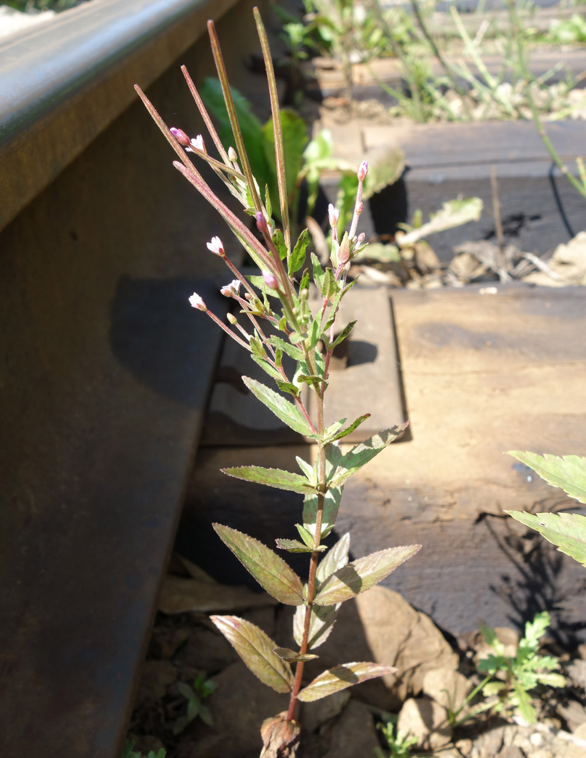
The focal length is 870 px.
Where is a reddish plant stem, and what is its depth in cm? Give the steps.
Location: (314, 561)
Edge pixels: (289, 720), (321, 393)
Span in the image = sqrt((321 - 289)^2 + (720 - 393)^2) = 329 px
True span ≈ 12.1 cm
Depth = focal length * true span / span in the image = 870 * 12.1 / 329 = 32.0 cm
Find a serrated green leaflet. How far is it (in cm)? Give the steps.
Location: (362, 575)
Edge pixels: (314, 601), (420, 545)
Span in the image = sqrt((420 - 314)^2 + (601 - 545)^2) = 120 px
True span ≈ 4.3 cm
Depth = focal length * true span / span in the image = 870 * 4.3 / 120 = 31.2 cm
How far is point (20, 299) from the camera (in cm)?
38.5
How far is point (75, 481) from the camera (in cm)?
39.9
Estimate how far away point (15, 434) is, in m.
0.372
